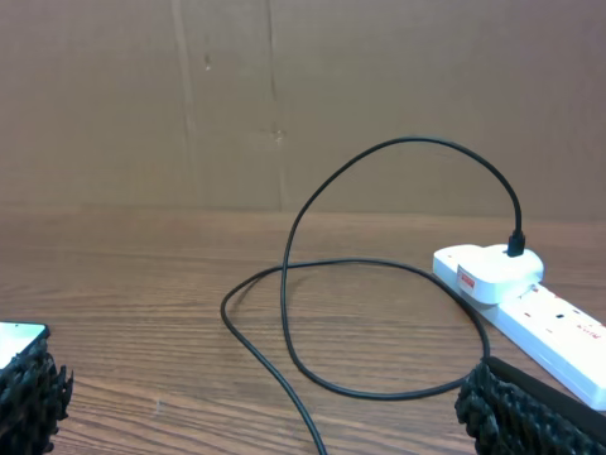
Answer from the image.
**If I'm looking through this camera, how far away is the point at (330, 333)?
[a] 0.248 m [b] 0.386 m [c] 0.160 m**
[b] 0.386 m

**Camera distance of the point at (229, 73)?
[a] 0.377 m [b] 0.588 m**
[b] 0.588 m

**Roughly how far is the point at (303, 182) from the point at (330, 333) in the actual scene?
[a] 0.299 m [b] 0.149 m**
[a] 0.299 m

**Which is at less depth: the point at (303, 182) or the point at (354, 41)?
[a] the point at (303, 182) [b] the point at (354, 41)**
[b] the point at (354, 41)

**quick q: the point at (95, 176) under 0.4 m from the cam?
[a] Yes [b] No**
[b] No

